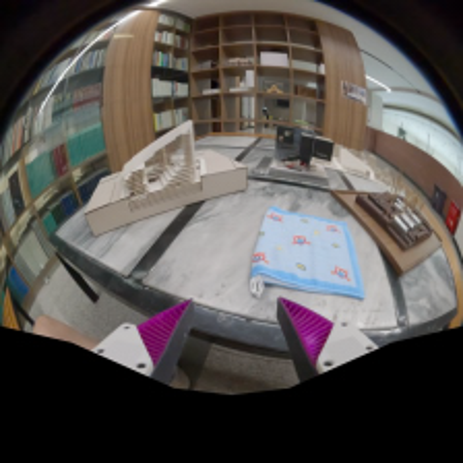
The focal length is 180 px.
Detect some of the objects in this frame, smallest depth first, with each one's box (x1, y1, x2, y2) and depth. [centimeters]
1. light blue towel: [250, 207, 364, 300]; 38.4 cm
2. white architectural model: [85, 120, 248, 236]; 52.1 cm
3. black box model: [312, 136, 335, 161]; 68.6 cm
4. black box model: [275, 126, 314, 165]; 85.5 cm

